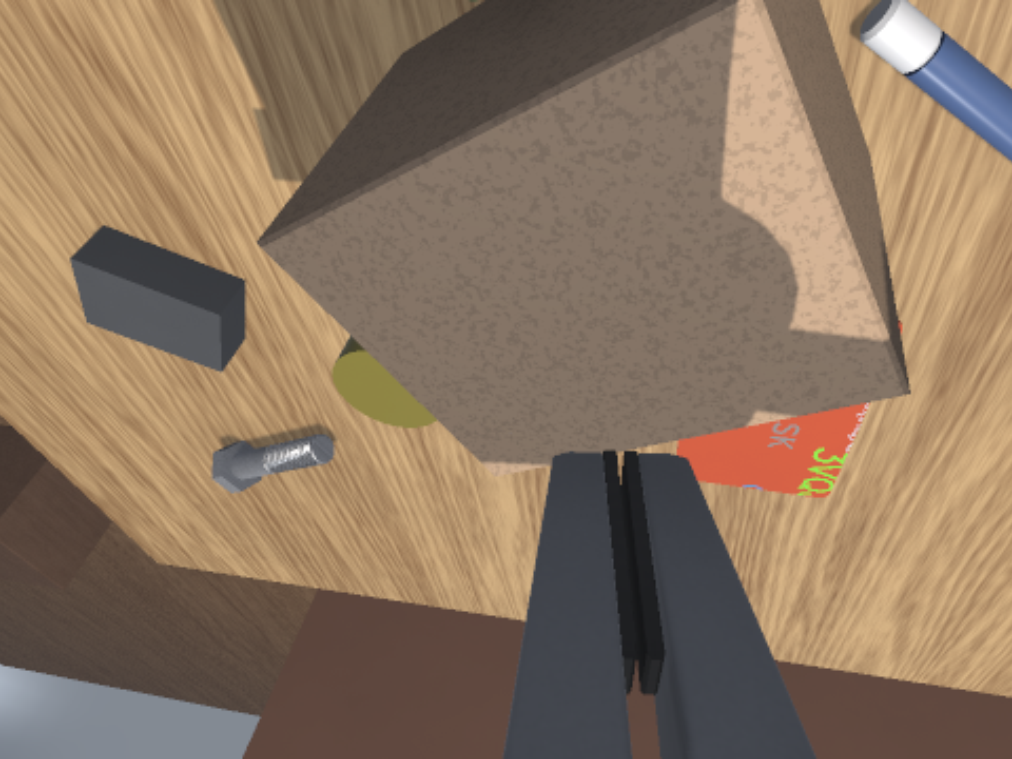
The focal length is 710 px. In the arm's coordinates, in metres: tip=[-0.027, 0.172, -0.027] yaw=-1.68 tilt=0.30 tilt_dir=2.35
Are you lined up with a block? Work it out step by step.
Block: at (161, 298)
Spot straight below the gripper: (639, 343)
Gap right in the image ~ -0.143 m
Gap up in the image ~ -0.068 m (measured in the arm's xy plane; from this camera angle, the point appears above the landing spot)
Image right, in the arm's axes = (cos(yaw), sin(yaw)) = (cos(-1.68), sin(-1.68)) = (-0.109, -0.994)
Image up, in the arm's axes = (-sin(yaw), cos(yaw)) = (0.994, -0.109)
Move = gap right * image right + gap up * image up = -0.143 * (-0.109, -0.994) + (-0.068) * (0.994, -0.109) = (-0.052, 0.150) m
Target = tip + move = (-0.027, 0.172) + (-0.052, 0.150) = (-0.079, 0.322) m
Distance to move = sqrt((-0.052)**2 + 0.150**2) = 0.159 m
Lined up (within 0.02 m)? 0.159 >= 0.02, so no
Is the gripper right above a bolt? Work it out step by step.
Bolt: at (249, 462)
Spot straight below the gripper: (639, 343)
Gap right in the image ~ -0.146 m
Gap up in the image ~ -0.161 m
Image right, in the arm's axes = (cos(yaw), sin(yaw)) = (cos(-1.68), sin(-1.68)) = (-0.109, -0.994)
Image up, in the arm's axes = (-sin(yaw), cos(yaw)) = (0.994, -0.109)
Move = gap right * image right + gap up * image up = -0.146 * (-0.109, -0.994) + (-0.161) * (0.994, -0.109) = (-0.144, 0.163) m
Target = tip + move = (-0.027, 0.172) + (-0.144, 0.163) = (-0.171, 0.335) m
Distance to move = sqrt((-0.144)**2 + 0.163**2) = 0.217 m
Lined up (within 0.02 m)? 0.217 >= 0.02, so no
